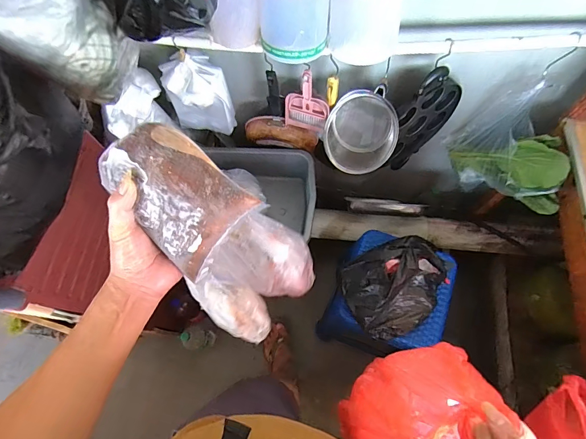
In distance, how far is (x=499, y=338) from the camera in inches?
55.20

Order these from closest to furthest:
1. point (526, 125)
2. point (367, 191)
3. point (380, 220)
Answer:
point (526, 125)
point (380, 220)
point (367, 191)

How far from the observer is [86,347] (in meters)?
0.356

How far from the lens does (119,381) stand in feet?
4.470

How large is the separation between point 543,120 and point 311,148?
65.4 centimetres

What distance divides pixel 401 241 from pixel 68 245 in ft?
2.611

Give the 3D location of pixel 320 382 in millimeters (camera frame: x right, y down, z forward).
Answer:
(108, 639, 1392)

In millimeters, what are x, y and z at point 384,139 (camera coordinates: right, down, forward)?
(234, -203, 905)

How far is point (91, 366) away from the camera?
13.94 inches

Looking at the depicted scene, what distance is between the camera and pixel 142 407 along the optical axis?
4.520 ft

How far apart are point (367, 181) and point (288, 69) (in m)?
0.672

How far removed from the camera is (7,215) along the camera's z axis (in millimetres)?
419

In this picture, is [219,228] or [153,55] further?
[153,55]

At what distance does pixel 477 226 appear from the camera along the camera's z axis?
1366 millimetres

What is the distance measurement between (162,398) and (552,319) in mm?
1450

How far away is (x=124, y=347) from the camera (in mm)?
380

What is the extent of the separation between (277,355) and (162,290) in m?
1.073

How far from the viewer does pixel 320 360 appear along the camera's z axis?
4.660 ft

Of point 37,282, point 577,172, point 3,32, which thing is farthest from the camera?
point 577,172

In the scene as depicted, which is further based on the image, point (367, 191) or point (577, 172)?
point (367, 191)

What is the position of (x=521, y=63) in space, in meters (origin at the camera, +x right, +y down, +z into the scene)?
(0.569, -0.387, 0.886)

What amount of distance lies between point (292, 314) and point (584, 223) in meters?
1.031

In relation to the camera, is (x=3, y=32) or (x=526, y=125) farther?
(x=526, y=125)
